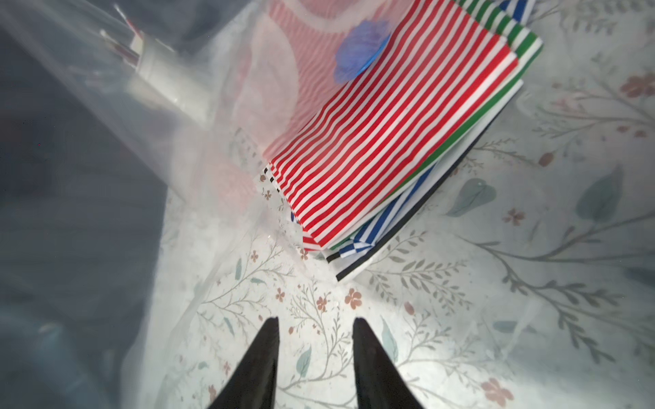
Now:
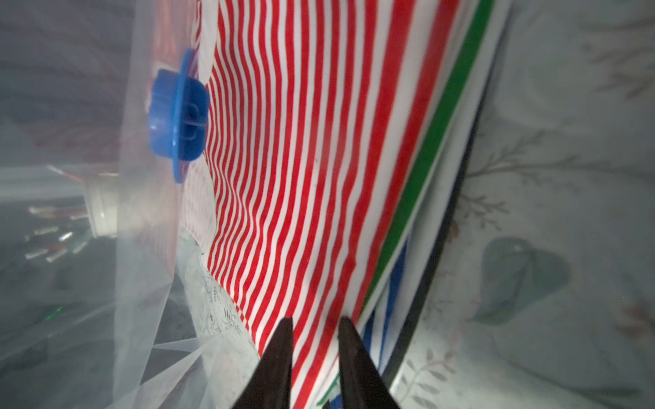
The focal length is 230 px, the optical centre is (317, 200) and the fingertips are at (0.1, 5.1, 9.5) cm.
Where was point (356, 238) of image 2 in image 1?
[420, 147]
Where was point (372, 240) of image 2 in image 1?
[426, 151]
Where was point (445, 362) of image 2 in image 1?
[420, 236]
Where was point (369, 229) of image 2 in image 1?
[429, 145]
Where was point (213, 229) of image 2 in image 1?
[283, 129]
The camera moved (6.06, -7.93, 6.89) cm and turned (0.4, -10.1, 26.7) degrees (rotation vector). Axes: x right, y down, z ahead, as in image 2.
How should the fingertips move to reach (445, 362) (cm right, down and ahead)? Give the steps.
Same point in image 1: (420, 236)
Lens distortion: small
Without the rotation = (420, 236) rotated by (-0.4, 10.1, -26.7) degrees = (479, 176)
Parallax in y = 176 - 362 = -186 px
Pixels from centre = 176 - 200 = -24 px
Depth = (focal length * move down - pixels from centre * move ahead) / parallax = (230 * (-7.93) - (-24) * 6.89) / (-186) = (-1823.9 - (-165.36)) / (-186) = -1658.54 / (-186) = 8.9 cm
Right of the camera ≈ 5.0 cm
Down from the camera ≈ 5.9 cm
From the fingertips = (right, down, depth) - fingertips = (5.0, 5.9, 8.9) - (0.1, 5.1, 9.5) = (4.9, 0.8, -0.6) cm
If I closed now, would that point be between the fingertips? maybe
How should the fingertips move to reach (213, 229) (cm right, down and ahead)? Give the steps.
Same point in image 1: (283, 129)
Lens distortion: small, but non-square pixels can throw off triangulation
Depth ≈ 19.0 cm
Right of the camera ≈ -8.6 cm
Down from the camera ≈ 2.2 cm
From the fingertips = (right, down, depth) - fingertips = (-8.6, 2.2, 19.0) - (0.1, 5.1, 9.5) = (-8.7, -2.9, 9.5) cm
If I closed now, would that point be between the fingertips? no
